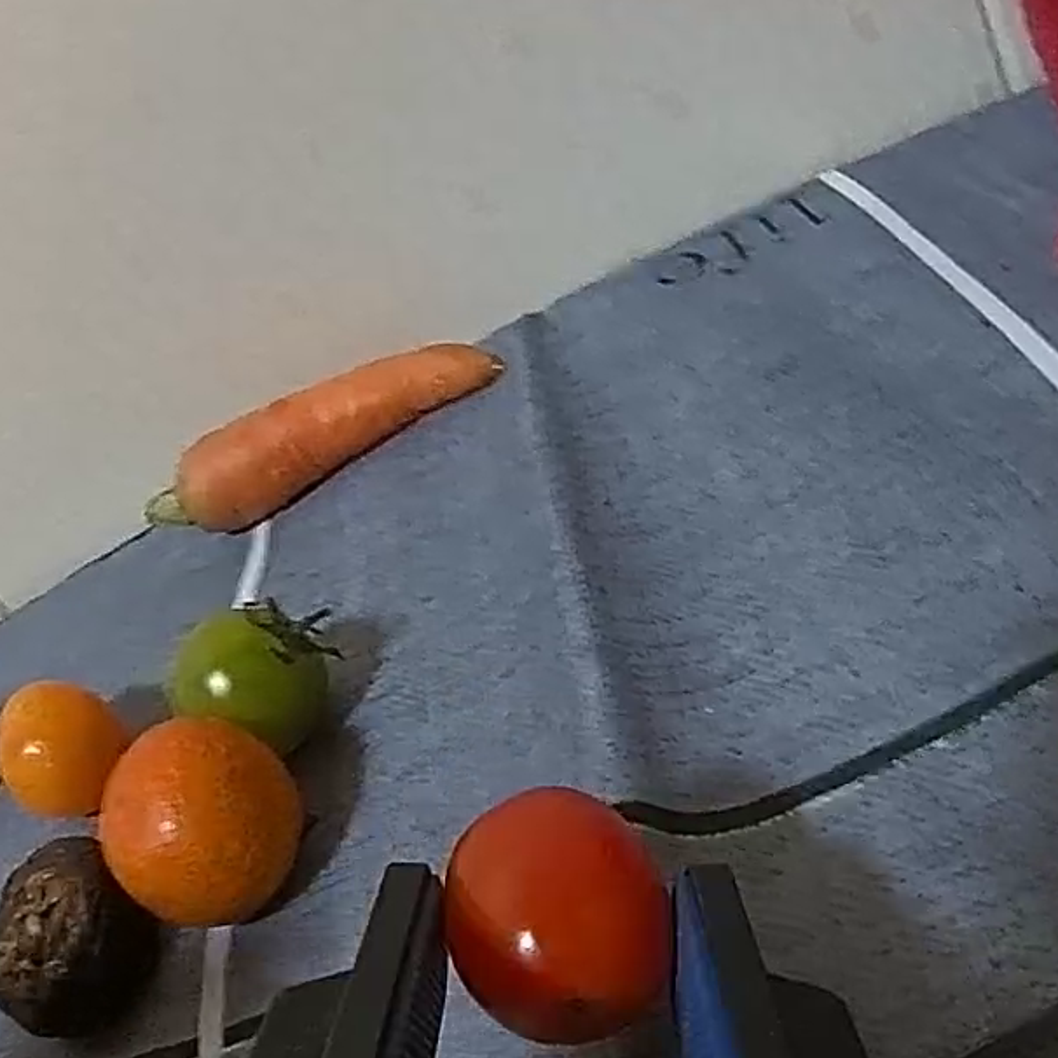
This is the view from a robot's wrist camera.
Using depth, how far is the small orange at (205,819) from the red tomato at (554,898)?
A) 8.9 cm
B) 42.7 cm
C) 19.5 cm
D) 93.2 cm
A
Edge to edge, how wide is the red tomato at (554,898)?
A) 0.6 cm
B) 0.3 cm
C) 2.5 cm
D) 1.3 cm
C
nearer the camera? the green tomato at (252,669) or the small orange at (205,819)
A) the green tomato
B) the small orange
B
